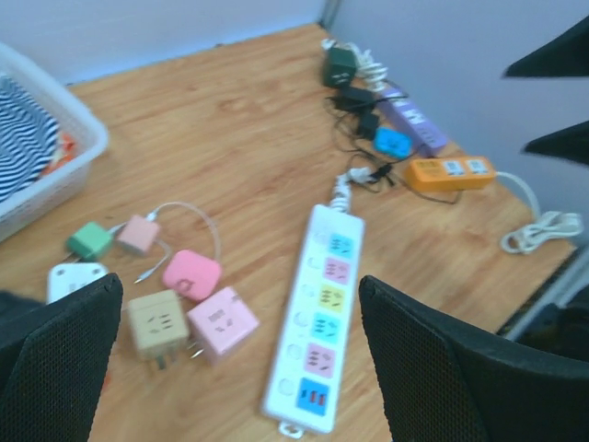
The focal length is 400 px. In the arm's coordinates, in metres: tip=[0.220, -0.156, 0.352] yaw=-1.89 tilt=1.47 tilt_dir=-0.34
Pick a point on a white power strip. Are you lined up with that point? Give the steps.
White power strip: pixel (305, 384)
Spot straight below the gripper: (190, 418)
Gap right in the image ≈ 0.125 m
Gap up in the image ≈ 0.036 m
Image right, in the arm's axes = (cos(yaw), sin(yaw)) = (cos(-1.89), sin(-1.89)) = (-0.314, -0.949)
Image up, in the arm's axes = (-sin(yaw), cos(yaw)) = (0.949, -0.314)
Move = gap right * image right + gap up * image up = 0.125 * (-0.314, -0.949) + 0.036 * (0.949, -0.314) = (-0.005, -0.130) m
New position = tip + move = (0.220, -0.156) + (-0.005, -0.130) = (0.215, -0.286) m
Length of the move = sqrt((-0.005)^2 + (-0.130)^2) = 0.130 m
Lined up (within 0.02 m)? 0.130 >= 0.02, so no
